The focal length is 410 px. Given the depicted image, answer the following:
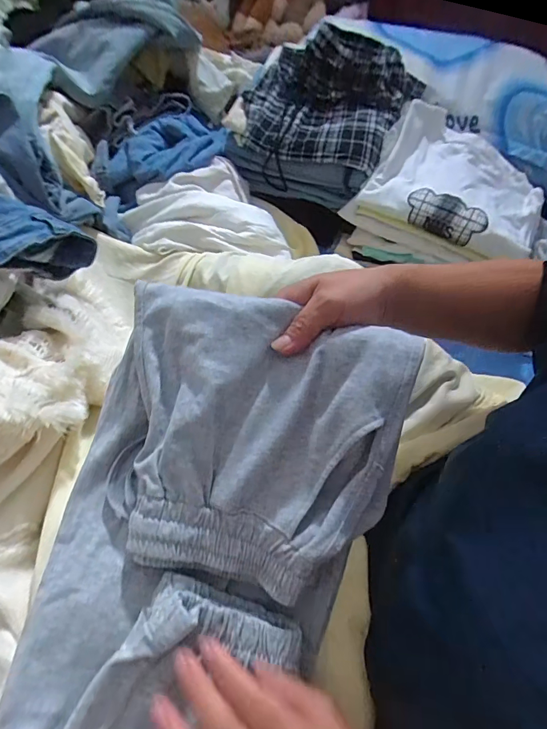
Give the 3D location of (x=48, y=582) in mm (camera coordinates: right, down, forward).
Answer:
(-168, 163, 307)

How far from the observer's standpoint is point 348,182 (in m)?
0.677

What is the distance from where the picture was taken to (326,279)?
0.324 metres

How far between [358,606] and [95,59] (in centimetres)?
83.5

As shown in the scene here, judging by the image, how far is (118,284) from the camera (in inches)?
24.03

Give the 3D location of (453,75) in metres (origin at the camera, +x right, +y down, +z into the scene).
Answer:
(0.370, -0.595, 0.846)

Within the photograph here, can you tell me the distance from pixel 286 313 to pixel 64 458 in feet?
0.918

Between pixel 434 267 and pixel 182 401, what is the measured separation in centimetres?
25.3

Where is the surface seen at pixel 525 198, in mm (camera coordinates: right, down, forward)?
(418, -275, 683)

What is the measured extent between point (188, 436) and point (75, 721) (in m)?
0.184

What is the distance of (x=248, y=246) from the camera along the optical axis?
2.037 ft

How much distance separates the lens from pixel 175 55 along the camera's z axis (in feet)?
2.440

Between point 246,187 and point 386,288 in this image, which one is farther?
point 246,187

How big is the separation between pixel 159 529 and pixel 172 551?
19 mm

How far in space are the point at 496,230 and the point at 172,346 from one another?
1.699ft

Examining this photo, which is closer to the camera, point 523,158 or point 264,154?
point 264,154

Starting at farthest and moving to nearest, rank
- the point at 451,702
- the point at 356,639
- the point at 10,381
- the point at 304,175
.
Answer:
the point at 304,175 → the point at 10,381 → the point at 356,639 → the point at 451,702

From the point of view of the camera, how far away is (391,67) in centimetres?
70.0

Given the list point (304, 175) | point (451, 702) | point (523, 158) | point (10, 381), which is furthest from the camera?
point (523, 158)

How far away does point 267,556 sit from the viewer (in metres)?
0.309

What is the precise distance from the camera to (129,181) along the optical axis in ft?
2.225

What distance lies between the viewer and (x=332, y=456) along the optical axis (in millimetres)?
306
